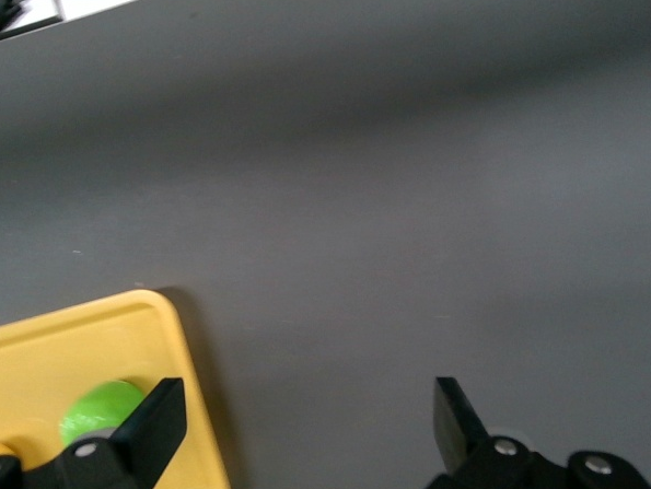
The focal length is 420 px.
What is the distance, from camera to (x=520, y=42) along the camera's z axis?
16.47 inches

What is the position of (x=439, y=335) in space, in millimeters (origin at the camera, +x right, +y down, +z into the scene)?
(120, 95, 444)

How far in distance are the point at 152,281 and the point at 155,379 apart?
11.0cm

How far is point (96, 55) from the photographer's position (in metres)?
0.455

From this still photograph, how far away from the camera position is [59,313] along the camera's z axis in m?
0.451

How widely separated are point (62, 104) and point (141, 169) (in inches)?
4.48

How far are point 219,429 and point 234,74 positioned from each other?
1.268 ft

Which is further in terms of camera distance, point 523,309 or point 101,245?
point 101,245

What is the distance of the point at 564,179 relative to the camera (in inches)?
16.66

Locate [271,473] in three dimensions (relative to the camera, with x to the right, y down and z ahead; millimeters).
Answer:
(-60, 255, 470)

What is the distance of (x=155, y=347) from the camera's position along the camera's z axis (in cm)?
47.2

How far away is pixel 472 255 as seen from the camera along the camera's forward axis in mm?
436

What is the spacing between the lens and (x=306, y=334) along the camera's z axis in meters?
0.456

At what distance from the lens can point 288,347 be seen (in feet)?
1.504

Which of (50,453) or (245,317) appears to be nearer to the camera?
(245,317)

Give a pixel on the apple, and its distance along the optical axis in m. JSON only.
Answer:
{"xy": [97, 412], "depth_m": 0.413}

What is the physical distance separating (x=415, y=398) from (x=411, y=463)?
0.073m

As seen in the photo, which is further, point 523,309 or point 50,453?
point 50,453
